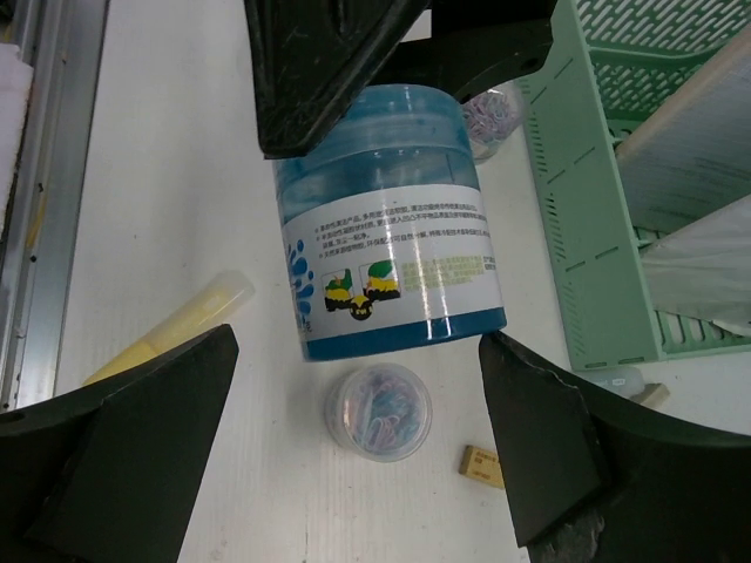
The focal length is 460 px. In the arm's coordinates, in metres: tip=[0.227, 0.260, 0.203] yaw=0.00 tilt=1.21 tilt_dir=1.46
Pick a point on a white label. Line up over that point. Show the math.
White label: at (387, 235)
Going straight down, the gripper lands at: (356, 339)
Gap right in the image ≈ -0.002 m
Gap up in the image ≈ 0.020 m
Image right, in the arm's axes = (cos(yaw), sin(yaw)) = (cos(0.00), sin(0.00)) = (1.000, 0.000)
Image up, in the arm's axes = (-sin(yaw), cos(yaw)) = (0.000, 1.000)
Move = gap right × image right + gap up × image up = -0.002 × (1.000, 0.000) + 0.020 × (0.000, 1.000) = (-0.002, 0.020) m
New position = tip + move = (0.227, 0.260) + (-0.002, 0.020) = (0.225, 0.280) m
Distance to move = √((-0.002)² + 0.020²) = 0.02010 m
Already lined up (within 0.02 m)? 0.02010 ≥ 0.02, so no
